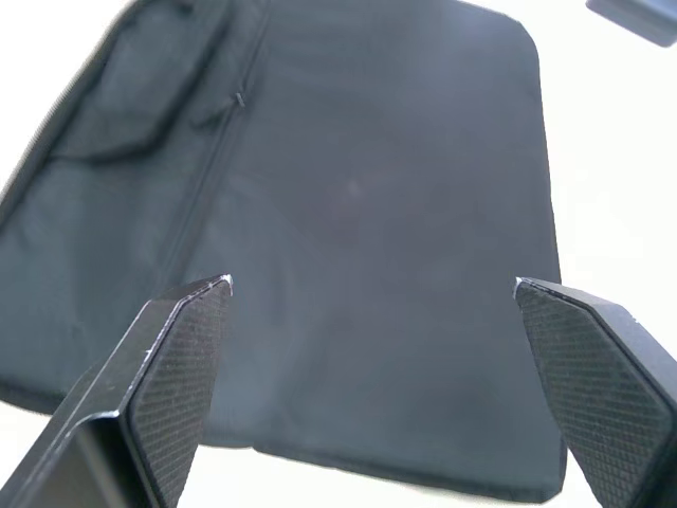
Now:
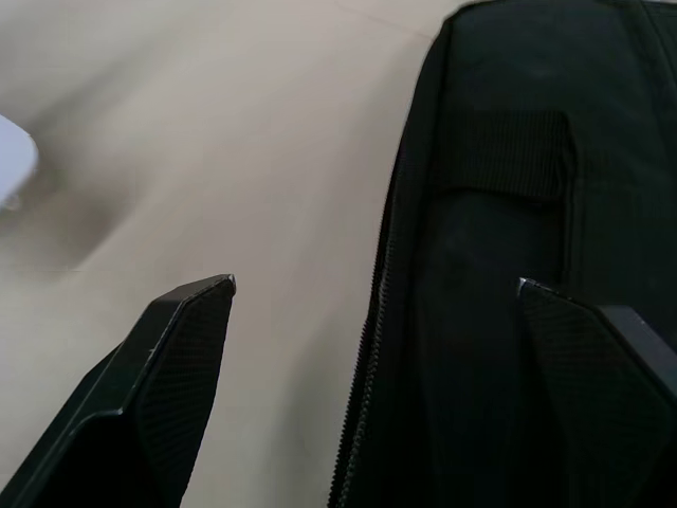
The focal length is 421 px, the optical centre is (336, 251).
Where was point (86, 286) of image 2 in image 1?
out of view
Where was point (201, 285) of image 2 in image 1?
on the gripper
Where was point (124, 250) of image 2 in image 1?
out of view
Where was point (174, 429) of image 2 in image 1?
on the gripper
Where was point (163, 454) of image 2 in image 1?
on the gripper
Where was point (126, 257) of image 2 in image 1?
out of view
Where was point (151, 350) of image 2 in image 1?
on the gripper
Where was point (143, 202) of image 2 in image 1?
out of view
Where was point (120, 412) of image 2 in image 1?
on the gripper
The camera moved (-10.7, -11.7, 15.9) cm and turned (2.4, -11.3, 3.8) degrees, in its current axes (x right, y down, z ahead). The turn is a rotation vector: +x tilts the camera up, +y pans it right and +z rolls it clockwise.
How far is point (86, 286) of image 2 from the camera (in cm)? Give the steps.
In image 1: out of view, so can't triangulate
Depth by eye ≈ 18.2 cm
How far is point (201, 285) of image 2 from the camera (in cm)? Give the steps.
In image 1: it moves with the camera, so can't triangulate
Depth by eye ≈ 8.8 cm
